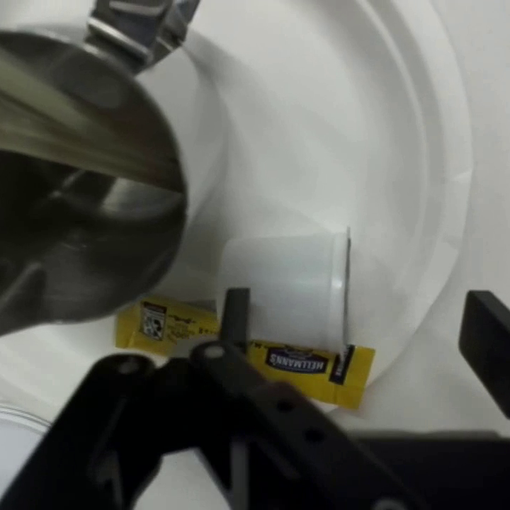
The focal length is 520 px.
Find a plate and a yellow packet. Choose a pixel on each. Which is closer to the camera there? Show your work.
Plate: pixel (333, 71), depth ~ 18.8 cm
Yellow packet: pixel (160, 321), depth ~ 21.1 cm
Compare the depths: 18.8 < 21.1
Answer: plate
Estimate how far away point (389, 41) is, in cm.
17.5
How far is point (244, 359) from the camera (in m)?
0.12
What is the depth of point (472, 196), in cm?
20.8
